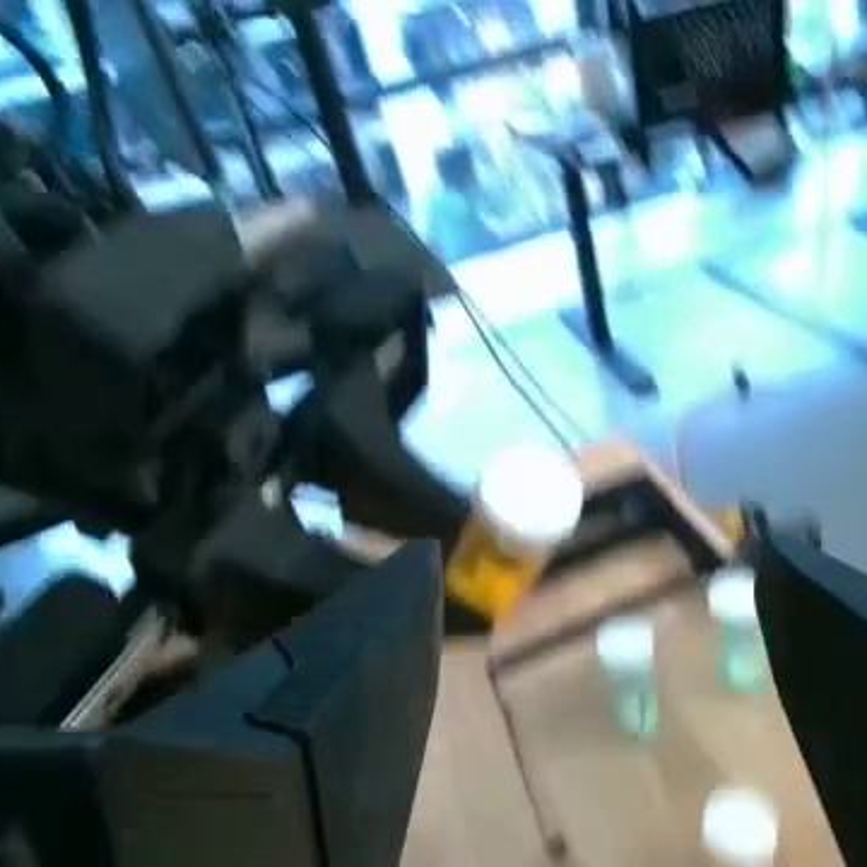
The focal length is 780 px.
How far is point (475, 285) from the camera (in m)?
3.646
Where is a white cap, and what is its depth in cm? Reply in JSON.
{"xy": [740, 815], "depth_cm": 28.4}
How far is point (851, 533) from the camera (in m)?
1.904
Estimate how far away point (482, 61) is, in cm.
342.4
